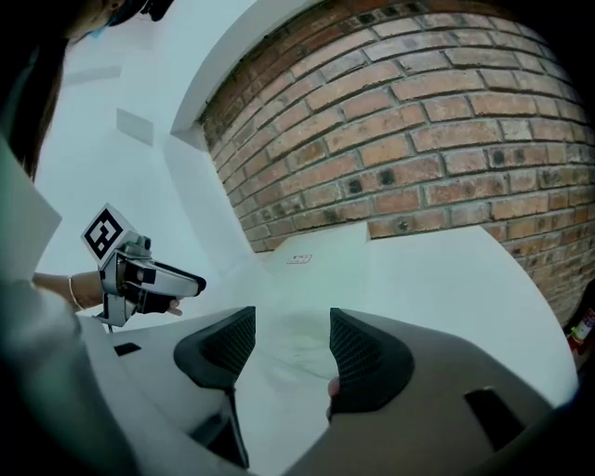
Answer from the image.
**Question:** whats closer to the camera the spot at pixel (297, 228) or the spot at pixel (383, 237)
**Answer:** The spot at pixel (383, 237)

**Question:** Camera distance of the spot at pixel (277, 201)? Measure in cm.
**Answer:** Approx. 45.1 centimeters

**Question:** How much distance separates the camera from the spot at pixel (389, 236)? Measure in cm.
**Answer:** Approx. 32.0 centimeters

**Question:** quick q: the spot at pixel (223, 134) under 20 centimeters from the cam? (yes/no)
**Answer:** No

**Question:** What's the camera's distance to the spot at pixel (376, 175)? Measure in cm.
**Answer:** Approx. 27.9 centimeters

